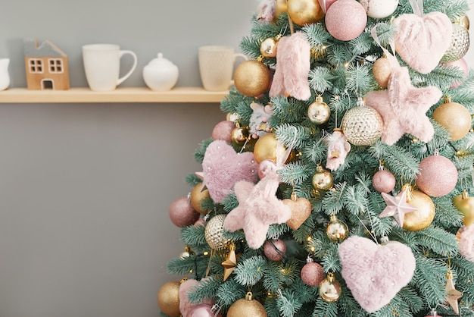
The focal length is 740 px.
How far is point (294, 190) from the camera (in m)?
1.306
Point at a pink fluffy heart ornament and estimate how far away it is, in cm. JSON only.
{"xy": [375, 270], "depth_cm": 122.2}
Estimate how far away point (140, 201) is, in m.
1.845
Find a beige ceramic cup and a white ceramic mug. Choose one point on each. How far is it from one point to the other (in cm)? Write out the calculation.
Beige ceramic cup: pixel (217, 67), depth ≈ 168.7 cm
White ceramic mug: pixel (104, 66), depth ≈ 166.1 cm
Offset in the image plane ≈ 25.2 cm
Depth offset = 168.7 - 166.1 = 2.6 cm
Total distance = sqrt(offset in the image plane^2 + depth offset^2) = sqrt(25.2^2 + 2.6^2) = 25.3 cm
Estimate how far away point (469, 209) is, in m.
1.296
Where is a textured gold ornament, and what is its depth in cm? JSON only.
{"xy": [362, 124], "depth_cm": 123.3}
